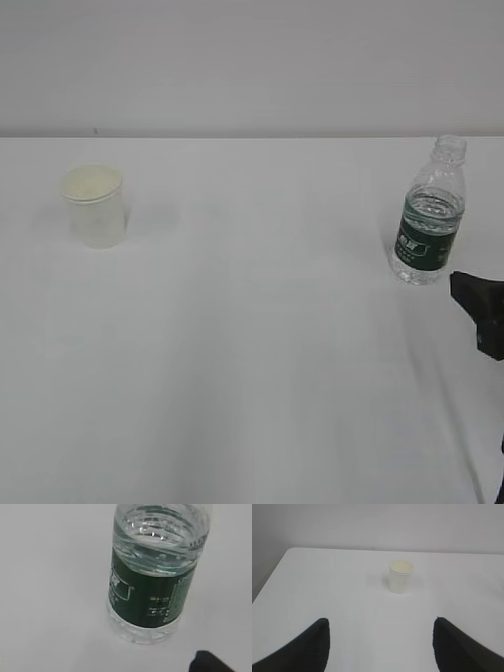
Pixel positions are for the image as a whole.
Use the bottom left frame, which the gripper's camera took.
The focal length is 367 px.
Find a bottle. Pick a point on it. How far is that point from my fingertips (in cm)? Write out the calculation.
Where the fingertips would meet: at (91, 664), depth ≈ 12.1 cm
Bottle: at (157, 563), depth ≈ 22.3 cm
Ahead = object depth - fingertip depth = 22.3 - 12.1 = 10.2 cm
Right of the fingertips ≈ 3.9 cm
Down from the fingertips ≈ -4.0 cm
Distance = sqrt(ahead^2 + right^2 + down^2) = sqrt(10.2^2 + 3.9^2 + (-4.0)^2) = 11.6 cm
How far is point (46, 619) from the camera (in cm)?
30.0
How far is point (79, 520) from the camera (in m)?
0.39
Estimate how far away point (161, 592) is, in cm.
23.8
